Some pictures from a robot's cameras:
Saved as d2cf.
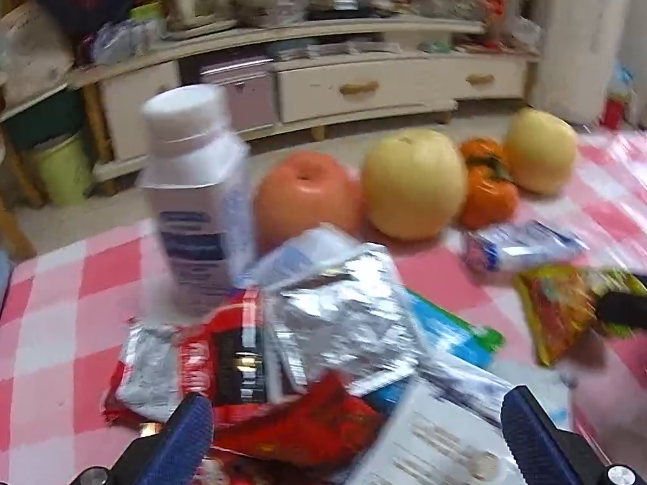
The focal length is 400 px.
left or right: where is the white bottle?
left

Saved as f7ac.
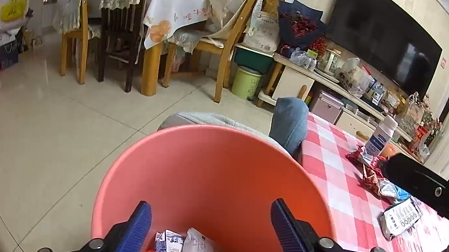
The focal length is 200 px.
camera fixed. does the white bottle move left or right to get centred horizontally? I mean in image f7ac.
left

